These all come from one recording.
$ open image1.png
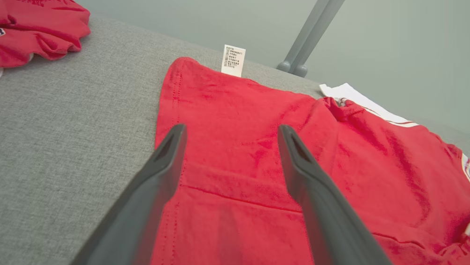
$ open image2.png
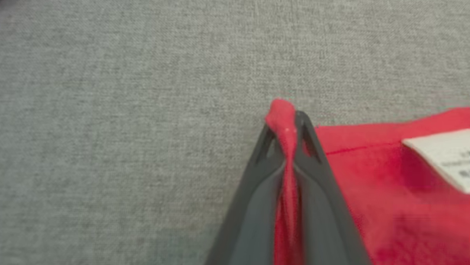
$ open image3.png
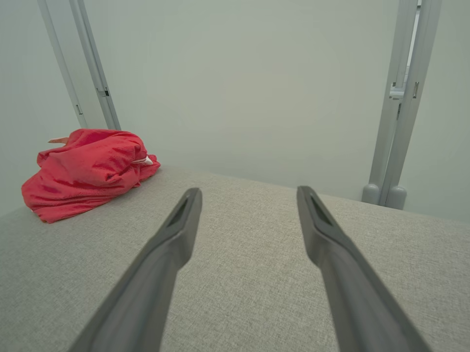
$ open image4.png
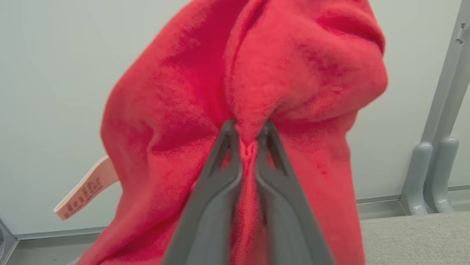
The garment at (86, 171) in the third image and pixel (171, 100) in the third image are 46.2 cm apart.
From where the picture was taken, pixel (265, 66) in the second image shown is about 11.4 cm away.
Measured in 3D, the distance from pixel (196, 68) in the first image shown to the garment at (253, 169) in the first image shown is 11.7 cm.
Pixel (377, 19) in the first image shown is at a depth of 59.0 cm.
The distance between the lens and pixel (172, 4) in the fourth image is 41.4 cm.
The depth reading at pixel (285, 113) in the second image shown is 10.1 cm.
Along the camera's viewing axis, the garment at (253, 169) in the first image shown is 17.9 cm out.
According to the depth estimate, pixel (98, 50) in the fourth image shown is 44.2 cm from the camera.
